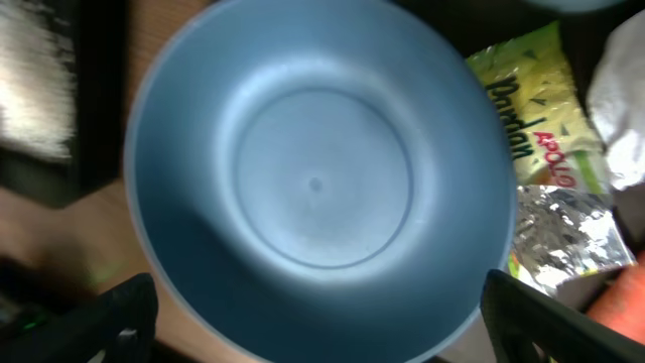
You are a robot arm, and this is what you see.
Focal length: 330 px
The z-distance from the camera to the spot at (218, 290) is 209mm.
The direct distance between the spot at (467, 205) and the spot at (47, 171) works out to 329mm.
In this image, the depth of the spot at (467, 205) is roughly 168mm.
